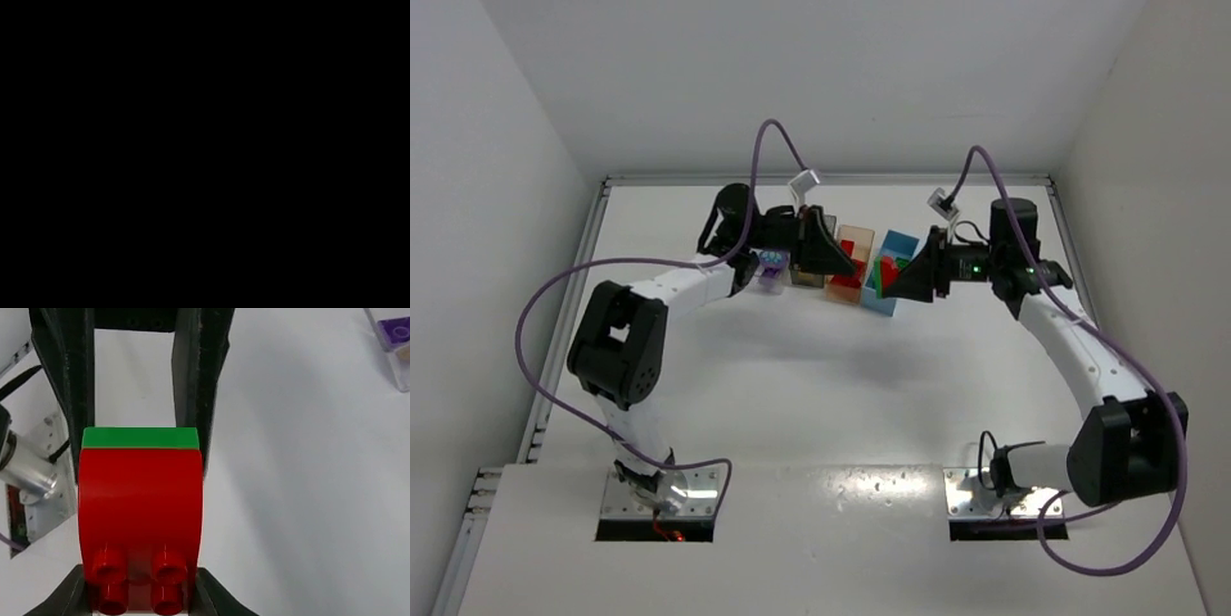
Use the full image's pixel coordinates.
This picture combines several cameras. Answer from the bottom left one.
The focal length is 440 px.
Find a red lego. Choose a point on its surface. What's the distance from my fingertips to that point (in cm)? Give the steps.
Where the fingertips would meet: pixel (141, 577), depth ~ 14.9 cm
Red lego: pixel (139, 520), depth ~ 10.8 cm
Ahead = object depth - fingertip depth = 10.8 - 14.9 = -4.1 cm
Right of the fingertips ~ 0.0 cm
Down from the fingertips ~ -2.0 cm
Total distance = sqrt(ahead**2 + right**2 + down**2) = sqrt((-4.1)**2 + 0.0**2 + (-2.0)**2) = 4.6 cm
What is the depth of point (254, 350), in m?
0.50
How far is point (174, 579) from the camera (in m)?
0.12
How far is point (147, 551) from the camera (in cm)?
11.4
